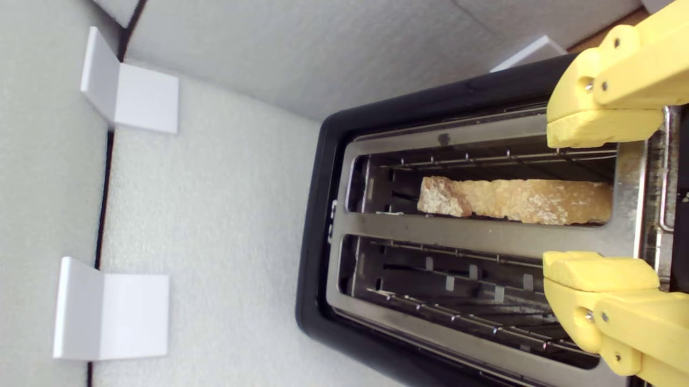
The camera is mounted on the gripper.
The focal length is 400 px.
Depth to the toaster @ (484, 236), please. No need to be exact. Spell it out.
Twenty-seven centimetres.
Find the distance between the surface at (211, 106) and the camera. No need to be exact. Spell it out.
Fifty-two centimetres.
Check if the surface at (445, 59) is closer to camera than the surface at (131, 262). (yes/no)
No.
